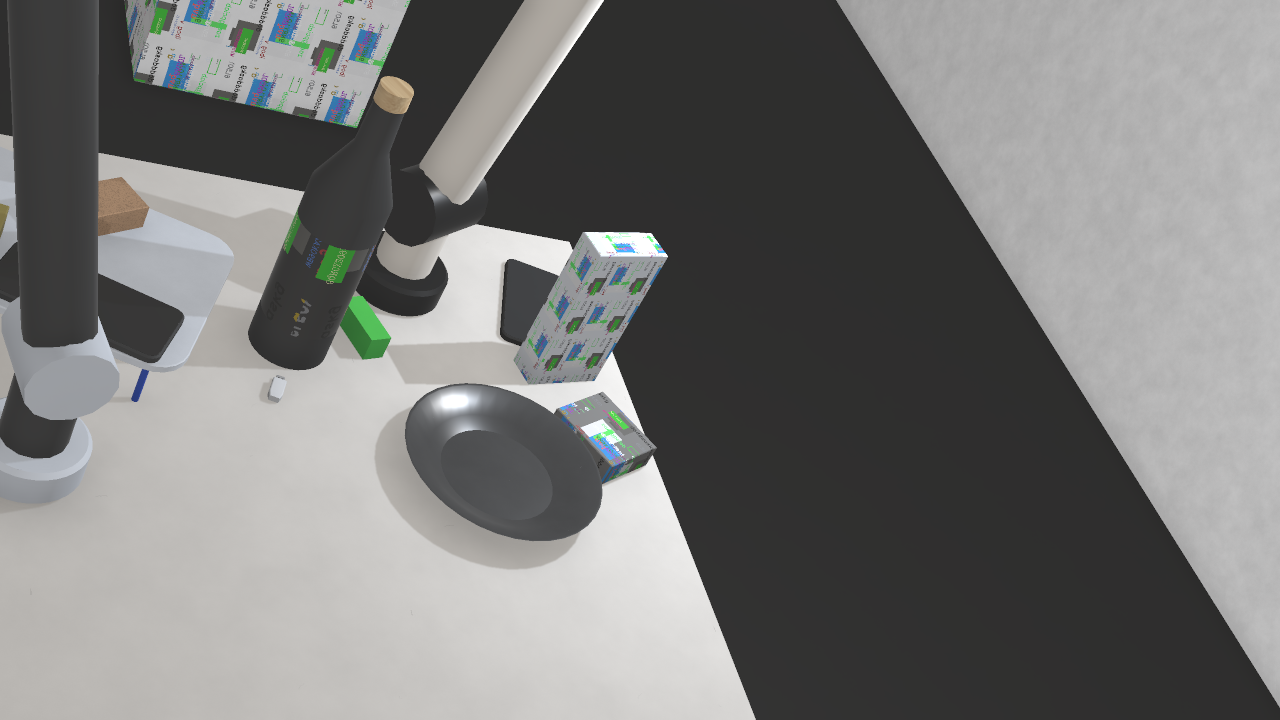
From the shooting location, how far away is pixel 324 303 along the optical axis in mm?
1445

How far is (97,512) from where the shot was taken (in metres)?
1.267

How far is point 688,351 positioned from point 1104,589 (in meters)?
1.044

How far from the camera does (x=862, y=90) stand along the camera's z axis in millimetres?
4906

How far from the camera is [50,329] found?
114.7 centimetres

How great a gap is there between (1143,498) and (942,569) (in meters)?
0.834

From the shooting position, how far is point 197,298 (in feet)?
4.630

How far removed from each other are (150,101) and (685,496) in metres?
1.341

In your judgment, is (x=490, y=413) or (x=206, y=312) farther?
(x=490, y=413)

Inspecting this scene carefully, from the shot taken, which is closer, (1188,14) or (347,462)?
(347,462)

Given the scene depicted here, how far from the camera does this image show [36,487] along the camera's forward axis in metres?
1.229

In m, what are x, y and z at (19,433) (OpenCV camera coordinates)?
(-0.473, 0.056, 1.218)

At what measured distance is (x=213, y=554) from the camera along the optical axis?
128.8 centimetres

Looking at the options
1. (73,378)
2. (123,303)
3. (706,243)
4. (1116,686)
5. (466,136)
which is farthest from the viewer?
(706,243)

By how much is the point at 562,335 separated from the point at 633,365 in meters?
1.705

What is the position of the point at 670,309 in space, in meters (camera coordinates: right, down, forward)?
(0.067, -0.111, 3.519)

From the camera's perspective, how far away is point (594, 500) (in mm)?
1510

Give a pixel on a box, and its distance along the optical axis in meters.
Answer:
(607, 435), 1.584 meters
